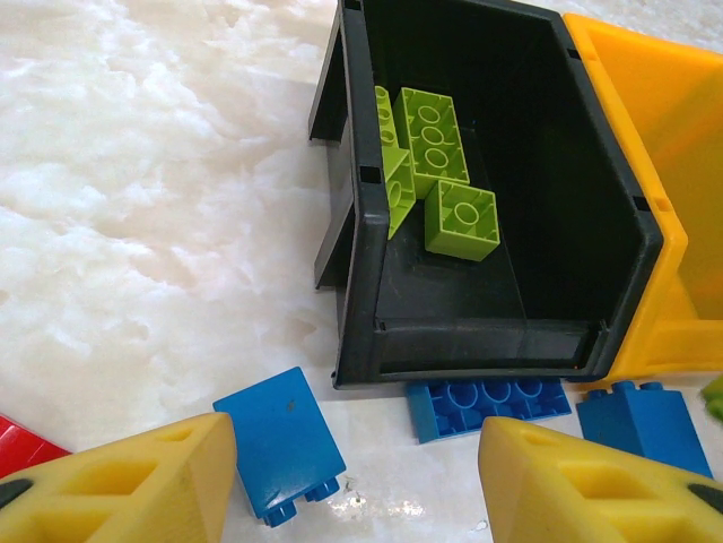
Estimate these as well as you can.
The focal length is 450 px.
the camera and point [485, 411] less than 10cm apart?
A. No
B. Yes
A

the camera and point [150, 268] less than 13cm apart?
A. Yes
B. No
B

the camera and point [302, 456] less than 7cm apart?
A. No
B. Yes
A

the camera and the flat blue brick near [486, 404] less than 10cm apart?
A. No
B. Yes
A

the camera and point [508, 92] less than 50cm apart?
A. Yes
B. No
A

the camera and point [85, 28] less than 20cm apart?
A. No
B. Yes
A

